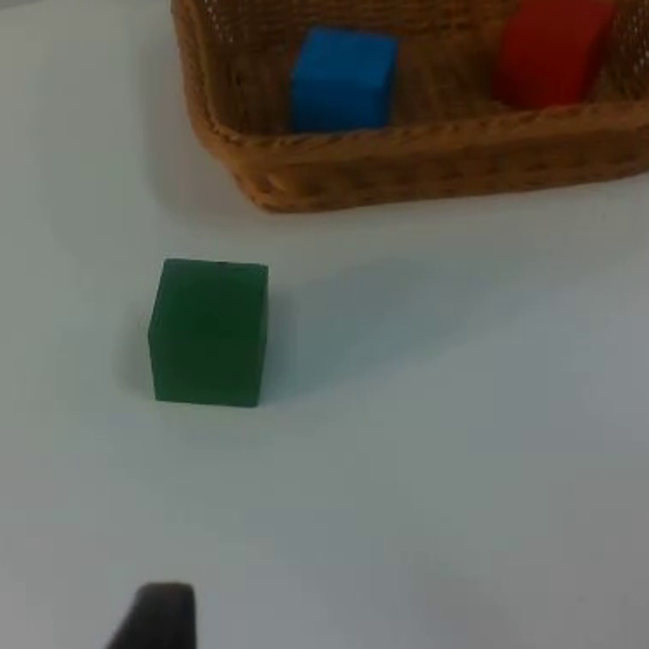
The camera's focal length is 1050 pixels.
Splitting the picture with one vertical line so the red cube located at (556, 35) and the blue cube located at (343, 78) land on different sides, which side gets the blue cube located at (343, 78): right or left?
Left.
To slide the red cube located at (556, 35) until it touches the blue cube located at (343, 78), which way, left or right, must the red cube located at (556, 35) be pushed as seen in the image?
Left.
